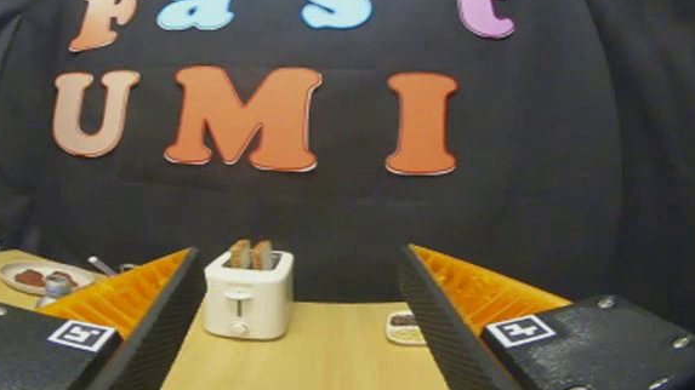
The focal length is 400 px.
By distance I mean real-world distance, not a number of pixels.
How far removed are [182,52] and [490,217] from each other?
94.6cm

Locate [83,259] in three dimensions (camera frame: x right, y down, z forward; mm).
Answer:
(-774, 270, 1005)

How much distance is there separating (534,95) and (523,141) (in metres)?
0.139

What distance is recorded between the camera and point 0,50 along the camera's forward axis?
931mm

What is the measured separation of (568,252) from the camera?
0.888 metres

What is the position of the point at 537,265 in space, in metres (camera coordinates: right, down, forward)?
(0.469, 0.221, 0.895)

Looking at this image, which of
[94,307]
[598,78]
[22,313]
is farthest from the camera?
[598,78]

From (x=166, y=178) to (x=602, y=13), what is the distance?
1313 mm

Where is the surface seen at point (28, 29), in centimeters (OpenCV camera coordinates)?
(-115.9, -63.4, 97.8)

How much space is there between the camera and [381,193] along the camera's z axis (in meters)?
0.922

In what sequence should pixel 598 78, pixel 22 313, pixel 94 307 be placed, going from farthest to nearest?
pixel 598 78 > pixel 94 307 > pixel 22 313

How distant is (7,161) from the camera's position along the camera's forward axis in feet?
3.278

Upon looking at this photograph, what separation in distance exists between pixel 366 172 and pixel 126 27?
88.6 centimetres

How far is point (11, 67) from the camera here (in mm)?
973

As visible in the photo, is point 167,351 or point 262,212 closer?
point 167,351

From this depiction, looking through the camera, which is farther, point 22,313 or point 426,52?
point 426,52

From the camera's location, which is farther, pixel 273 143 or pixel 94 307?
pixel 273 143

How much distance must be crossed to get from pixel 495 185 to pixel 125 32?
45.81 inches

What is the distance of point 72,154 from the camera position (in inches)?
39.15

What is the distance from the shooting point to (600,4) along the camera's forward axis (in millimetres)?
831

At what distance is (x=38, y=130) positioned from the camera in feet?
3.305

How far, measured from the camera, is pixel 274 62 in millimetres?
940

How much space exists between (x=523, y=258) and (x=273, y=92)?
0.778 meters
